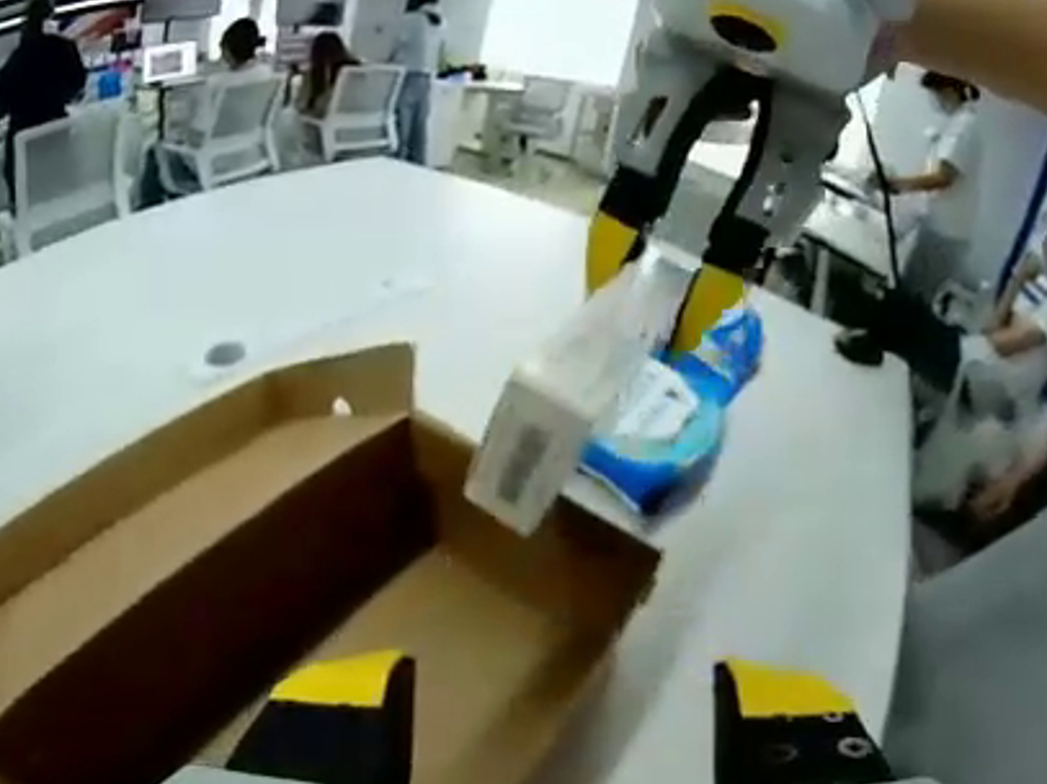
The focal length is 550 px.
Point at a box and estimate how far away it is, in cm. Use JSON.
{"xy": [563, 395], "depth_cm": 14.8}
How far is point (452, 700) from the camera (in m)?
0.25
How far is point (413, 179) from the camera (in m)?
1.00
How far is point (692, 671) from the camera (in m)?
0.29
